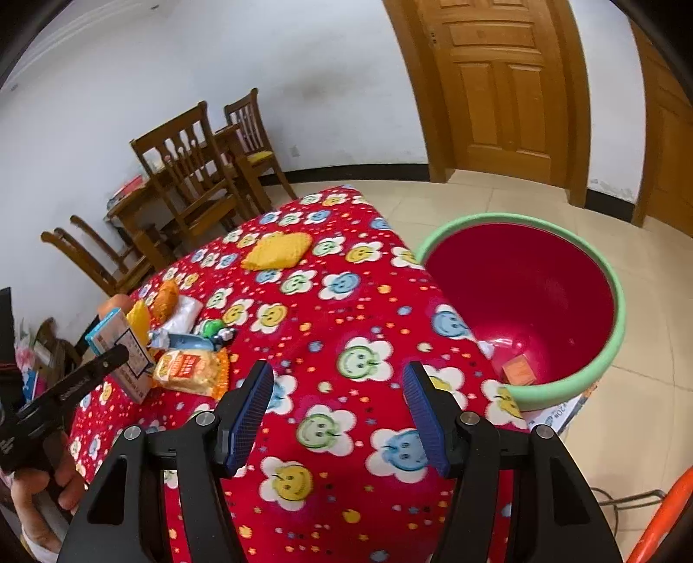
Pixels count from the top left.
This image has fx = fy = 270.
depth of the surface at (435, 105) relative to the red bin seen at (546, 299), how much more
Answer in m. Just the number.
0.865
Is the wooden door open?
No, the wooden door is closed.
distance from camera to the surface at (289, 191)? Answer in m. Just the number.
1.791
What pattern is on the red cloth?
It has flowers with smiley faces in their centers.
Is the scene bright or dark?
The scene is bright and evenly lit.
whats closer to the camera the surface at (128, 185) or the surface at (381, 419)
surface at (381, 419)
